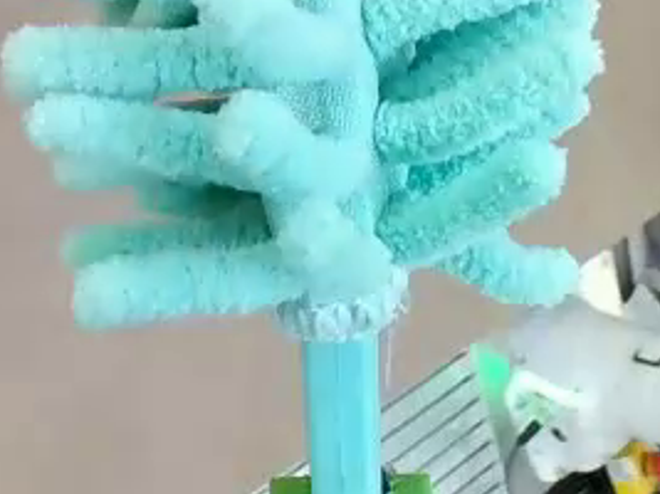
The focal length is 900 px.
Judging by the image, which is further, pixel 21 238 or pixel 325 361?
pixel 21 238

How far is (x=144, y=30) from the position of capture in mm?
97

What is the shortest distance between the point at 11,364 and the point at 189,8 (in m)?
0.445

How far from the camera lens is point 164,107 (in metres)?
0.098

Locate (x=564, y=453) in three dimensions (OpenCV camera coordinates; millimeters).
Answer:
(262, 228, 958)

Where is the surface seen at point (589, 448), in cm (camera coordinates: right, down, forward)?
(28.1, 21.6, 92.7)

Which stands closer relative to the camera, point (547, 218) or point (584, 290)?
point (547, 218)

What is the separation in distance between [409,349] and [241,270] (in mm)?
584

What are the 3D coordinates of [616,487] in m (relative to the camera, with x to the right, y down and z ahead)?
(0.347, 0.288, 1.020)

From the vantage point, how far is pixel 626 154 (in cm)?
79.8

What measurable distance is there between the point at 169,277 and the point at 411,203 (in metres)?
0.030

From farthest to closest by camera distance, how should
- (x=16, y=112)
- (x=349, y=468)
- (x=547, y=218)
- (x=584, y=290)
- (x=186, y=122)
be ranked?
(x=584, y=290), (x=547, y=218), (x=16, y=112), (x=349, y=468), (x=186, y=122)

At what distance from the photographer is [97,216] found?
1.692ft

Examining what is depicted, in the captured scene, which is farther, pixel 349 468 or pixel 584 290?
pixel 584 290

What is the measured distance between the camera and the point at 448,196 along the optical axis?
10.8 centimetres

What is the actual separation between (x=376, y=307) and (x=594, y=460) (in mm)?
913

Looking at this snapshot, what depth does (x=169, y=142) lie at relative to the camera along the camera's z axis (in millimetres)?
97

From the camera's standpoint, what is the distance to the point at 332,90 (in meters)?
0.097

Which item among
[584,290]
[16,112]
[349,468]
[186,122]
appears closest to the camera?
[186,122]

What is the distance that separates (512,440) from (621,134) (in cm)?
36.4

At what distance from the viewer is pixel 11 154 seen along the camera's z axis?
1.578 feet

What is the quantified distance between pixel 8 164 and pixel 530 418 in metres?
0.642

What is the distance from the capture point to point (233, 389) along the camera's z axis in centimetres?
58.9
